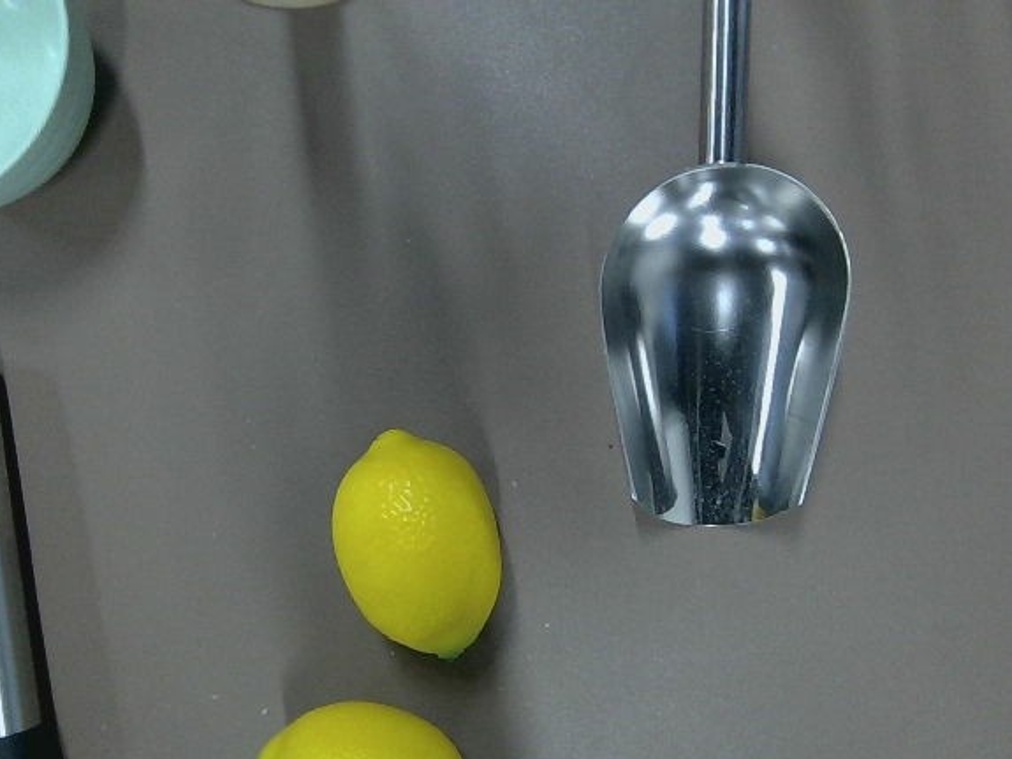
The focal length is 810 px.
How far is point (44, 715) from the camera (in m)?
0.376
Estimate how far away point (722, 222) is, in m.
0.319
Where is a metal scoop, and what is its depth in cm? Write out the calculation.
Position in the image: (726, 353)
Edge pixels: (604, 263), (849, 263)
Apparent span = 849 - 604 = 245 px
Physical span ≈ 9.4 cm
Distance from the camera = focal length × physical span / apparent span = 810 × 9.4 / 245 = 31.1 cm
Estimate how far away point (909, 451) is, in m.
0.347
